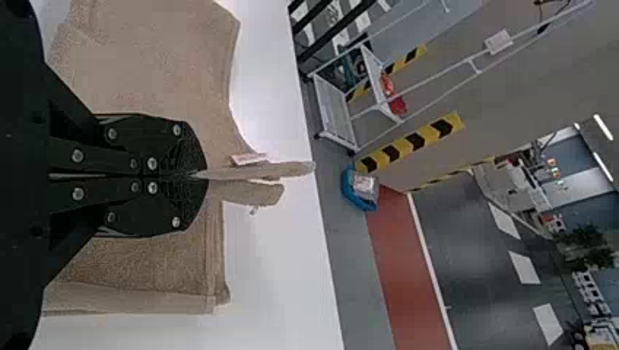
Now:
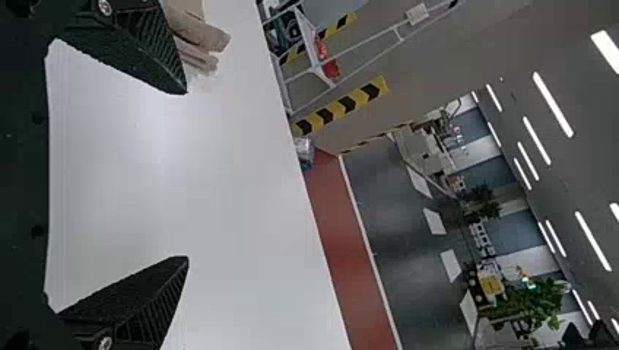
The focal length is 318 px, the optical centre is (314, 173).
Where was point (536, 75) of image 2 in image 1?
out of view
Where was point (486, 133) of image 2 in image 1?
[592, 165]
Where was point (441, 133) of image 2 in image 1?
[532, 165]
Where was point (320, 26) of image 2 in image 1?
[387, 61]
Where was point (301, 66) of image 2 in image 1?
[366, 103]
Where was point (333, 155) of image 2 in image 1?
[401, 193]
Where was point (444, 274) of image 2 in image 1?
[539, 335]
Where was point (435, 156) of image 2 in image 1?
[524, 192]
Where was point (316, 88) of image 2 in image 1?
[382, 124]
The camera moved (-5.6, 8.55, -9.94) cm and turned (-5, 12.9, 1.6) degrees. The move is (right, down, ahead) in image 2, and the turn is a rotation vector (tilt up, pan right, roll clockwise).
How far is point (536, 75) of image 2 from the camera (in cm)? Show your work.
Same point in image 1: out of view, so can't triangulate
Depth by eye ≈ 542.1 cm
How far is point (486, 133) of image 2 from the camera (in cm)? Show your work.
Same point in image 1: (592, 165)
Lens distortion: small
With the camera's turn undone = (592, 165) rotated by (5, -12.9, -1.6) degrees = (486, 134)
Shift in y = 134 − 133 = 1 px, too small to triangulate
Depth by eye ≈ 1254.2 cm
